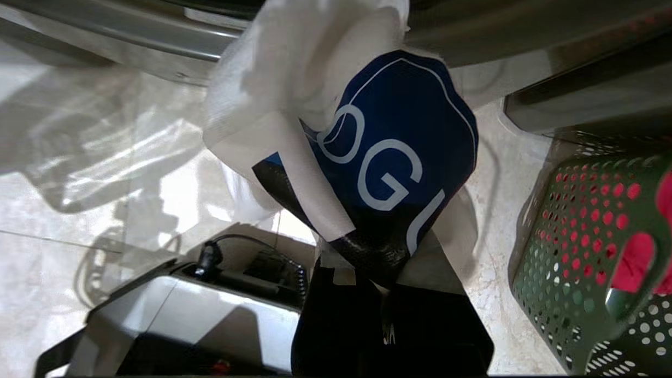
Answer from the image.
* **closest between the point at column 62, row 95 and the point at column 249, row 276:** the point at column 249, row 276
* **depth at the point at column 51, row 177:** 30.9 inches
* **the point at column 545, row 89 camera distance:** 19.6 inches
* **measured depth of the point at column 250, row 248:** 27.6 inches
* **the point at column 101, row 119–the point at column 250, row 248 distance:** 16.7 inches
* **distance between the point at column 80, row 274 and the point at column 249, row 276:** 19.8 inches
